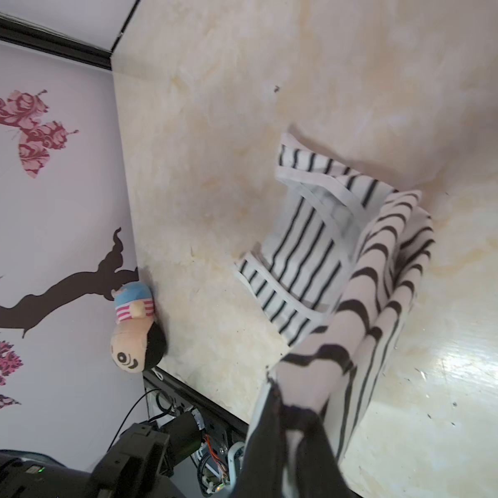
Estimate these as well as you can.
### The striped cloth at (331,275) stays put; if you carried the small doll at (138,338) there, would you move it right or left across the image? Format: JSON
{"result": "right"}

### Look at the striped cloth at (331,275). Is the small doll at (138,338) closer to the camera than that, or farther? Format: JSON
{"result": "farther"}

